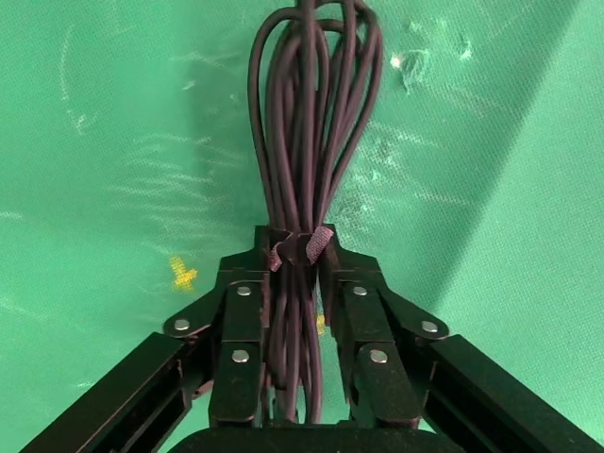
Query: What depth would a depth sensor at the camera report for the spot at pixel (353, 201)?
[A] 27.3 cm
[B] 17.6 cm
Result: [B]
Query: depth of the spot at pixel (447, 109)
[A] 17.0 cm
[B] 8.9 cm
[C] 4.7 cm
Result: [A]
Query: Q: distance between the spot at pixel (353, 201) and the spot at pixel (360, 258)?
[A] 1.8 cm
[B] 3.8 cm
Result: [B]
